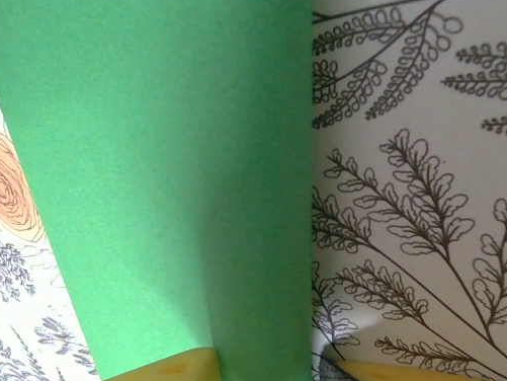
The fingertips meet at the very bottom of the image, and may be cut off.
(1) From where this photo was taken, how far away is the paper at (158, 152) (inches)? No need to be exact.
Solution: 3 inches
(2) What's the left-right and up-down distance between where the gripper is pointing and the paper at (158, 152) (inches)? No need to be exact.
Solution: 1 inch left / 2 inches up
